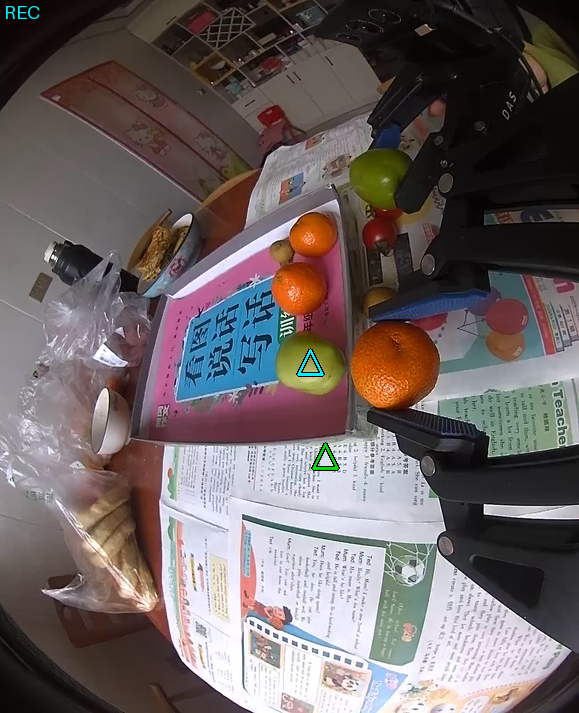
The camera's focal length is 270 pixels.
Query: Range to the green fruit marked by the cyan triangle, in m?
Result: about 0.157m
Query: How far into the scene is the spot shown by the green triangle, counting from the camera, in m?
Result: about 0.183m
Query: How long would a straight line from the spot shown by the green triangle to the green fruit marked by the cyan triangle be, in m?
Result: about 0.071m
